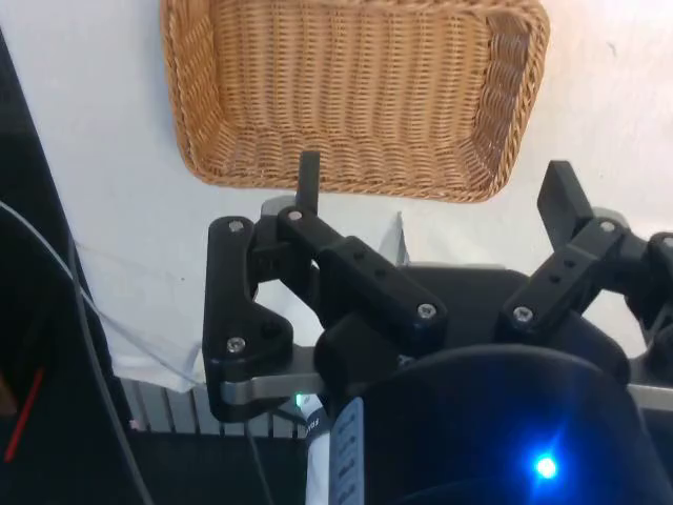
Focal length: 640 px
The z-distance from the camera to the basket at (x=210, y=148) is 591 mm.
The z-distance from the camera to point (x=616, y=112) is 599 mm.
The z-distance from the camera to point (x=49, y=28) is 559 mm.
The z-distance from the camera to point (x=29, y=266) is 1236 mm.
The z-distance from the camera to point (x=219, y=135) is 600 mm.
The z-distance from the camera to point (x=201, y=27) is 526 mm.
